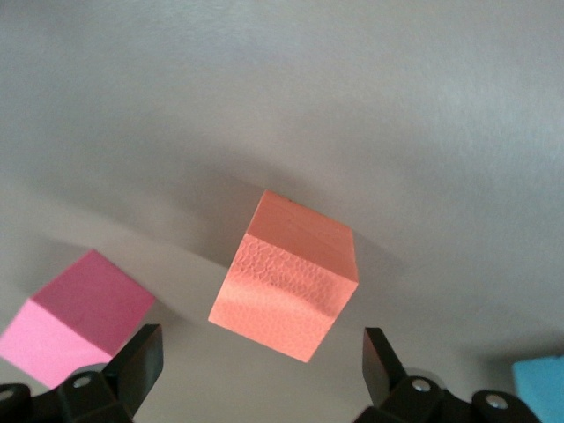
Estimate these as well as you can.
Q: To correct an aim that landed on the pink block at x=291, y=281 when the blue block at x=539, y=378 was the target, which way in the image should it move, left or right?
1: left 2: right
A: 2
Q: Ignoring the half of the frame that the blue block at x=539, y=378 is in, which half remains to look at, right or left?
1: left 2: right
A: 1
